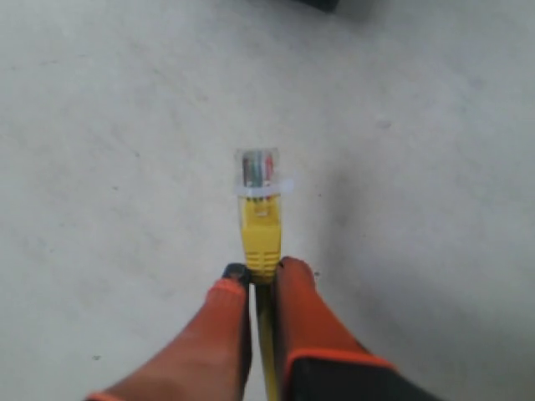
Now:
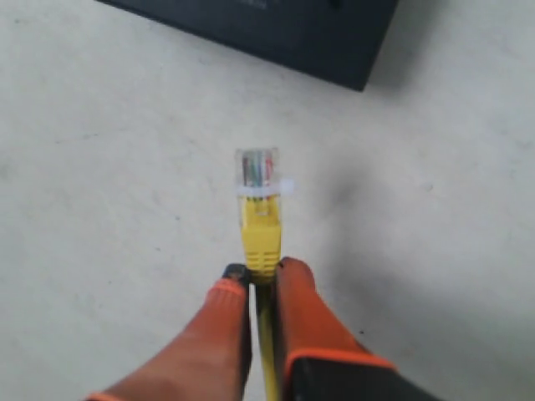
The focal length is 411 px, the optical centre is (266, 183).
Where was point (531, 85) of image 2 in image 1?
[482, 26]
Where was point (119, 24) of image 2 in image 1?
out of view
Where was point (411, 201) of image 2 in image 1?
[369, 139]
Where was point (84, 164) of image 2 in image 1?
[42, 95]
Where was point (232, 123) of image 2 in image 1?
[200, 54]
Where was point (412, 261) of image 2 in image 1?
[367, 199]
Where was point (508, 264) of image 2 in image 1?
[455, 202]
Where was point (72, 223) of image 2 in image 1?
[24, 159]
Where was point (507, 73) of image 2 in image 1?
[462, 13]
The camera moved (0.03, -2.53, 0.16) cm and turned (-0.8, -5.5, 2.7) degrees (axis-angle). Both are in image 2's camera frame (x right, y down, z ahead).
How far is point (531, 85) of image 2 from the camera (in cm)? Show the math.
Same point in image 1: (482, 26)
Lens distortion: small
With the camera's turn undone = (482, 26) rotated by (0.8, 5.5, -2.7) degrees = (528, -1)
Shift in y = -1 - 85 = -86 px
Pixels from centre = -1 - 183 = -184 px
Depth = (focal length * move down - pixels from centre * move ahead) / shift = (411 * (-2.53) - (-184) * 0.16) / (-86) = (-1039.83 - (-29.44)) / (-86) = -1010.39 / (-86) = 11.7 cm
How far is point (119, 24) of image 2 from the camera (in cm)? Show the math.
Same point in image 1: out of view, so can't triangulate
Depth ~ 14.4 cm
